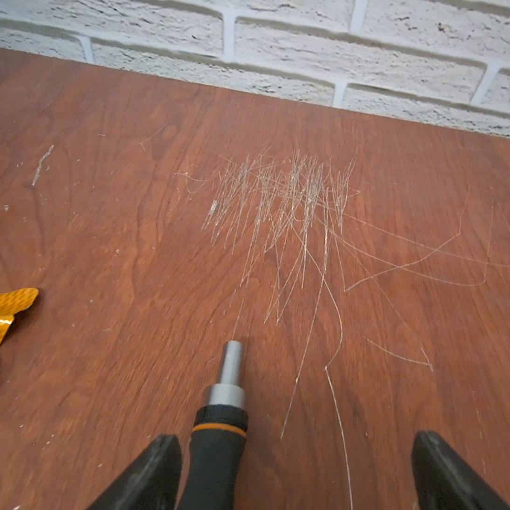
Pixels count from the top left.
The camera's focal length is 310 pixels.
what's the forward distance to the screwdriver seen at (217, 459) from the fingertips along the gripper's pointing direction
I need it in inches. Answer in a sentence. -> Ignoring sideways offset, the screwdriver seen at (217, 459) is ahead of the fingertips along the gripper's axis by 0.6 in.
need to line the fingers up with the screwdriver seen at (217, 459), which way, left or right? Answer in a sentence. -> Relative to the end effector, the screwdriver seen at (217, 459) falls on the left.
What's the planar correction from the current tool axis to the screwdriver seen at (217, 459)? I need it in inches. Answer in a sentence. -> Aligning the claw with the screwdriver seen at (217, 459) in the gripper's frame takes 1.3 in to the left and 0.9 in down.
